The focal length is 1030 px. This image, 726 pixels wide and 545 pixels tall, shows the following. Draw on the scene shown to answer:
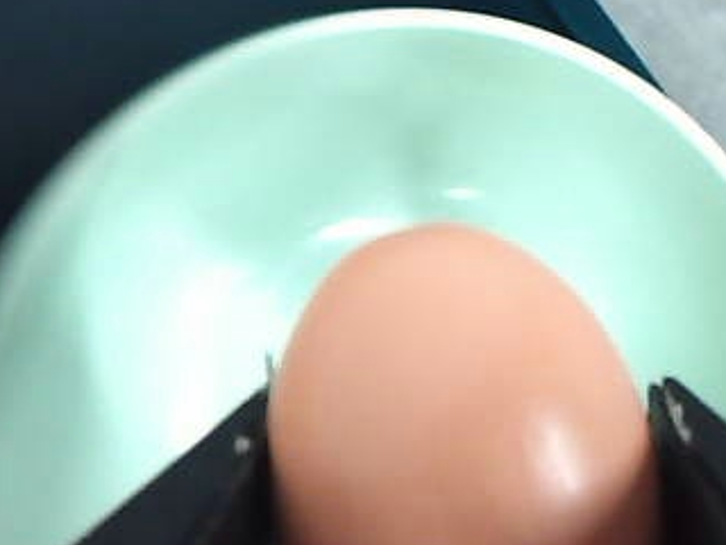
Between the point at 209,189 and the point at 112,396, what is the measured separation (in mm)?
39

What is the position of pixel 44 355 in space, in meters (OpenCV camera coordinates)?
(-0.050, 0.013, 0.171)

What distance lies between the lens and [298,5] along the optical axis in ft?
0.74

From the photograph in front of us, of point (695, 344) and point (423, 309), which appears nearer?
point (423, 309)

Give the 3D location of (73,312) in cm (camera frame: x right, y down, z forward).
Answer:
(-4.6, 0.6, 17.5)

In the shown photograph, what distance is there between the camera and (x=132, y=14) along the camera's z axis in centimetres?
22.2

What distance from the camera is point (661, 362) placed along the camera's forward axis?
0.20 meters

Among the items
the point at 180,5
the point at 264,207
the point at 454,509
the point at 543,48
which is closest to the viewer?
the point at 454,509

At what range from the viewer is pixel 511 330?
106 millimetres

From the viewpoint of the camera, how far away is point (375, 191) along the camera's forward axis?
0.674ft

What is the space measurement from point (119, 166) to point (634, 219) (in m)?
0.09

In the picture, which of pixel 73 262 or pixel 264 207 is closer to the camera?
pixel 73 262

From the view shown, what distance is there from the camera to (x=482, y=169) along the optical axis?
0.20 metres

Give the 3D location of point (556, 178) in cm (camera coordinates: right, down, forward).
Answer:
(3.7, -1.8, 19.6)

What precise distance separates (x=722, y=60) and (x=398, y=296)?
15.9 cm

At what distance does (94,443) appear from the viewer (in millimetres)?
184

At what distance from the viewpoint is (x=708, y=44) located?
23.4 cm

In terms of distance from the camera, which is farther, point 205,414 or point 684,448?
point 205,414

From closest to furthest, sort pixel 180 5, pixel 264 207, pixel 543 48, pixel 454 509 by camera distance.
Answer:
1. pixel 454 509
2. pixel 543 48
3. pixel 264 207
4. pixel 180 5

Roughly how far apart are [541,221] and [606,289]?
0.062 feet

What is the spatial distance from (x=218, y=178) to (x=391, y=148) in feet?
0.11

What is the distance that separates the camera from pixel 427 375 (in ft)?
0.34

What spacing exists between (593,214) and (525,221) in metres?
0.01
